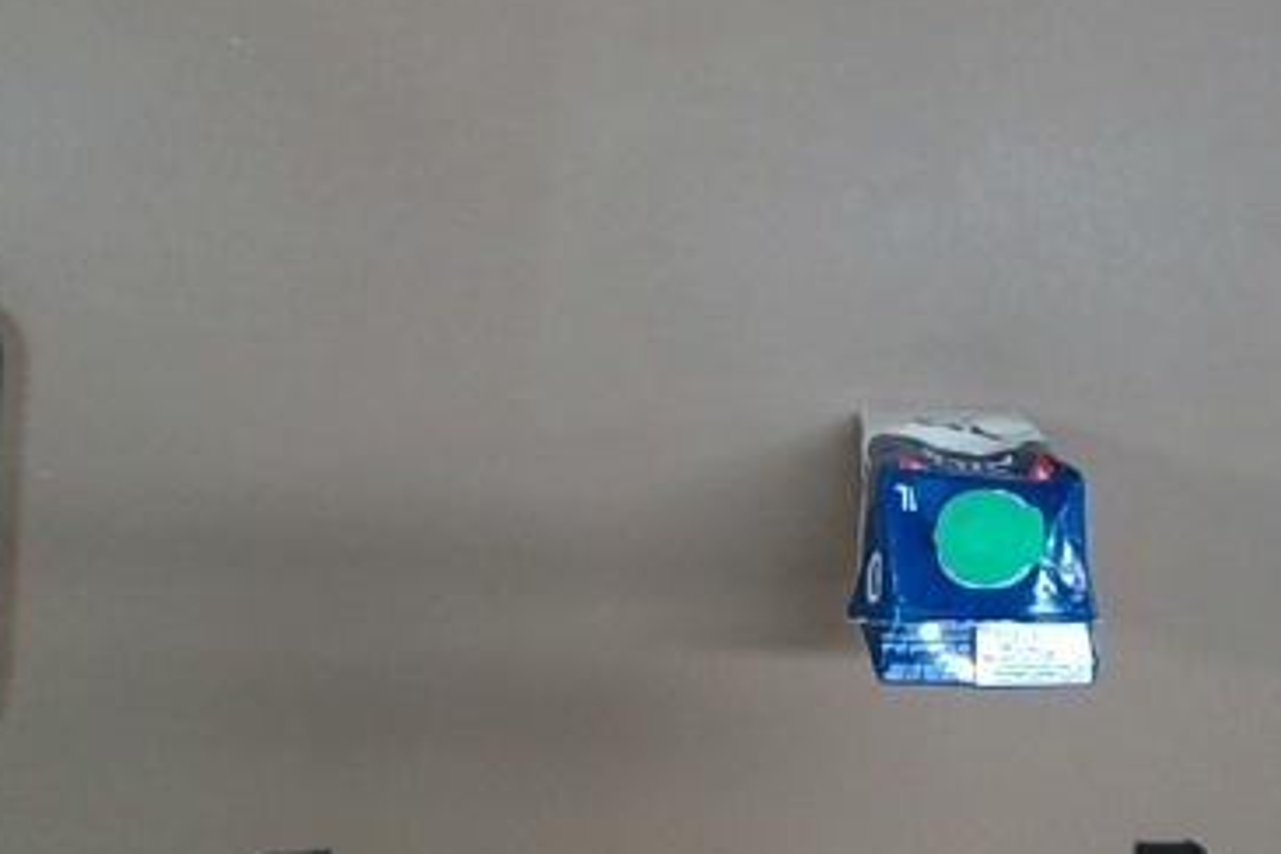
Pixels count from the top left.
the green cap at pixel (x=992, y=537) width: 35 mm
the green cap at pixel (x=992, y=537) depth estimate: 438 mm
